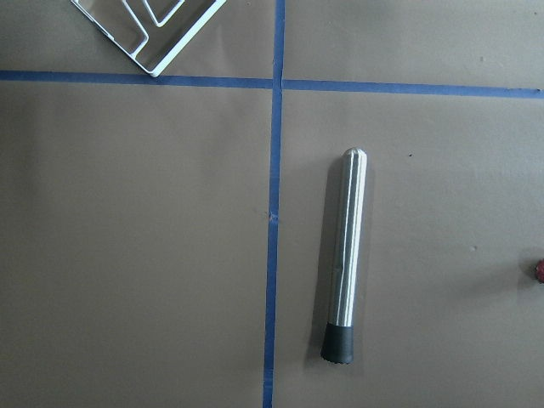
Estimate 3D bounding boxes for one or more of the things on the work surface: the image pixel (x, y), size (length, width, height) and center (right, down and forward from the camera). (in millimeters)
- metal cocktail muddler: [337, 345]; [203, 28, 24]; [70, 49, 385] mm

